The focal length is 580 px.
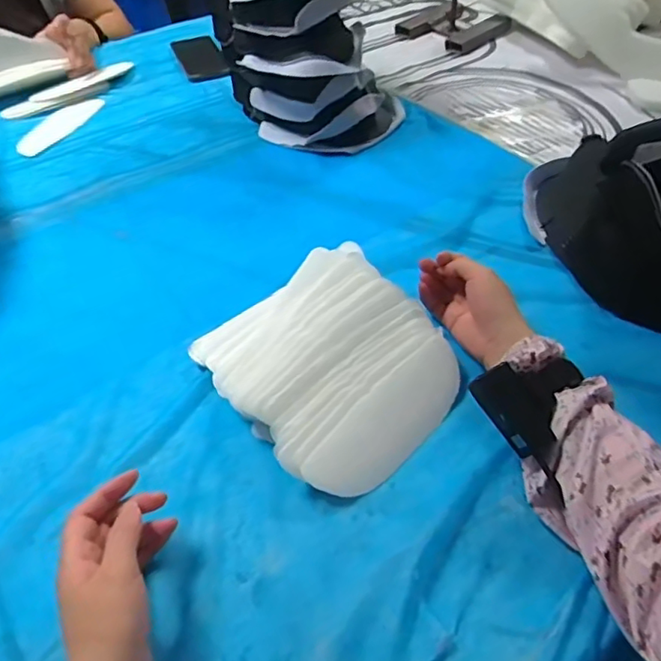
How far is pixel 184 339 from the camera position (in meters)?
0.60

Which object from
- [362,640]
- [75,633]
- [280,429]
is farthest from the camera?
[280,429]

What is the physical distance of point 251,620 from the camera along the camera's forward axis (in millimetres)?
411

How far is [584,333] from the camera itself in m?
0.56

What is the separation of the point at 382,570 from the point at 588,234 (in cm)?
39.2

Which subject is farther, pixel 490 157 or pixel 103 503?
pixel 490 157

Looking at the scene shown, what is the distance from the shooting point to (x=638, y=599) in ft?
1.17

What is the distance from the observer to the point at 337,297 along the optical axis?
0.54m

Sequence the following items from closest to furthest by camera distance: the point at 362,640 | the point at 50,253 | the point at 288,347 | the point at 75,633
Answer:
the point at 75,633 < the point at 362,640 < the point at 288,347 < the point at 50,253

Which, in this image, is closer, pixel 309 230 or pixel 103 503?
pixel 103 503

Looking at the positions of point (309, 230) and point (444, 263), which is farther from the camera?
point (309, 230)

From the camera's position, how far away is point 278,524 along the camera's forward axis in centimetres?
45.3

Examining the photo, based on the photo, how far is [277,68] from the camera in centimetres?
76.0

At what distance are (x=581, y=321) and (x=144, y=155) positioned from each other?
62.3cm

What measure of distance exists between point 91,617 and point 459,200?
574 millimetres

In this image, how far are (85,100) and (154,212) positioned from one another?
370mm

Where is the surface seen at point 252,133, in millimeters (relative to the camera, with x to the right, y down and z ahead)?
(-114, -291, 855)

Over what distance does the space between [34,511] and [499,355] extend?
1.291ft

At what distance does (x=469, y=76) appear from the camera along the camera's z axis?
3.063 feet

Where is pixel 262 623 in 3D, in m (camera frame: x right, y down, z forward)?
(-0.045, 0.200, 0.409)

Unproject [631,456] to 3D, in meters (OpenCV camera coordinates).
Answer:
(0.213, 0.089, 0.398)

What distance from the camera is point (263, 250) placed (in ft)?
2.28

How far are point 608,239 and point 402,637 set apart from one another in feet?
1.34
